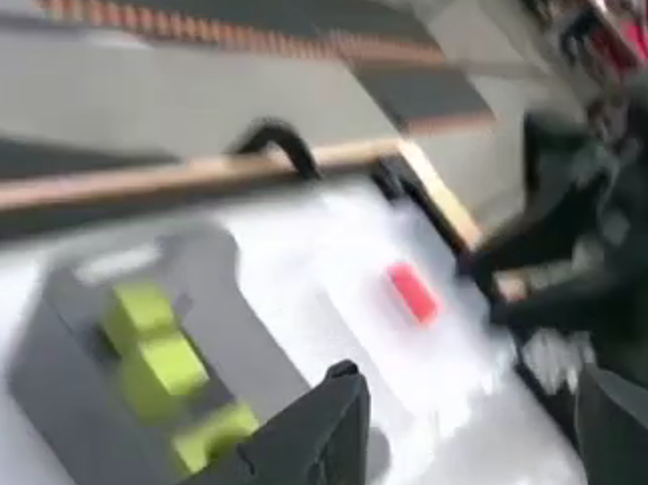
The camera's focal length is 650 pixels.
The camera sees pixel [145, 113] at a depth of 77.6 inches.
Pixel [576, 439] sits 27.2 inches from the camera.
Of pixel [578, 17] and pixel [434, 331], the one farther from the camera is pixel [578, 17].
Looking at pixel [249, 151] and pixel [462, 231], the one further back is pixel [462, 231].
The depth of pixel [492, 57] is 186.1 inches.
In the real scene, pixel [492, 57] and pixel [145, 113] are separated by 134.3 inches, point to point.
